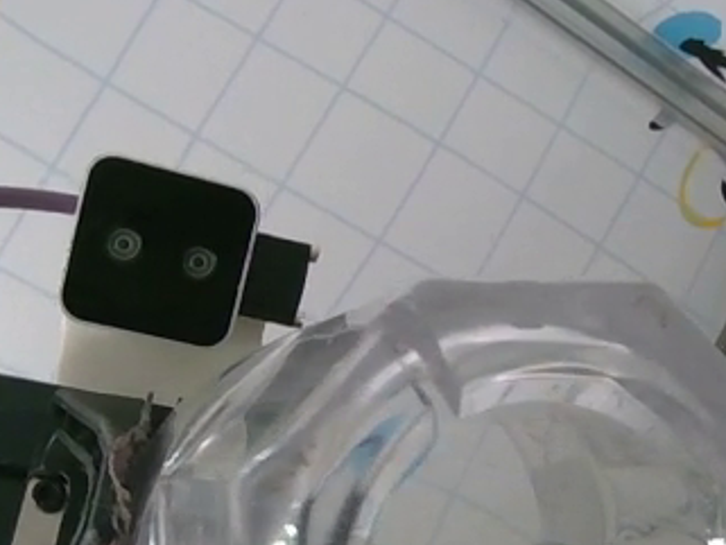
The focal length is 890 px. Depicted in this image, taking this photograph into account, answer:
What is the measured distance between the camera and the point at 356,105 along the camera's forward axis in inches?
28.33

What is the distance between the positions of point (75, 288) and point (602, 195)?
60.1cm

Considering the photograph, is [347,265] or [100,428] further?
[347,265]

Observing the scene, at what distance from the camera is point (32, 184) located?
679 millimetres

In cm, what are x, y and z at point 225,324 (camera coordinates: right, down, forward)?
(-3.4, 1.3, 22.3)

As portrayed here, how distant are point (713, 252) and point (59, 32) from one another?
0.560 m

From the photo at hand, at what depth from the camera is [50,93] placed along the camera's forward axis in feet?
2.245

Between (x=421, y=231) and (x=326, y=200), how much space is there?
80 millimetres

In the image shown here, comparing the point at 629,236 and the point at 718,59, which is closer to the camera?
the point at 718,59

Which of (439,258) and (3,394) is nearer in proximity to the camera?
(3,394)

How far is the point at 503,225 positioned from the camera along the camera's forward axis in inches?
28.94

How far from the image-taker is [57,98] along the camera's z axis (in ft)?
2.248

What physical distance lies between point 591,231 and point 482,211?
98 mm

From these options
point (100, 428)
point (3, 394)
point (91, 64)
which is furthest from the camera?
point (91, 64)

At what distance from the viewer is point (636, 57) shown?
729 millimetres

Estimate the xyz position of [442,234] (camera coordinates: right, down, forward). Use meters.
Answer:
(0.066, -0.031, 0.727)

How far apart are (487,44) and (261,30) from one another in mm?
182

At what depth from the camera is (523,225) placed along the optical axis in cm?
73.8

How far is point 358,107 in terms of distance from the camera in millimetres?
719

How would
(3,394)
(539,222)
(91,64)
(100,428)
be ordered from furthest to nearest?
(539,222)
(91,64)
(3,394)
(100,428)

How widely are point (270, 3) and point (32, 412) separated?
564mm

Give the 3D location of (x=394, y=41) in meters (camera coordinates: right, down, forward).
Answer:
(0.027, -0.183, 0.726)

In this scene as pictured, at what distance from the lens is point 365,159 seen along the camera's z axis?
0.719 m
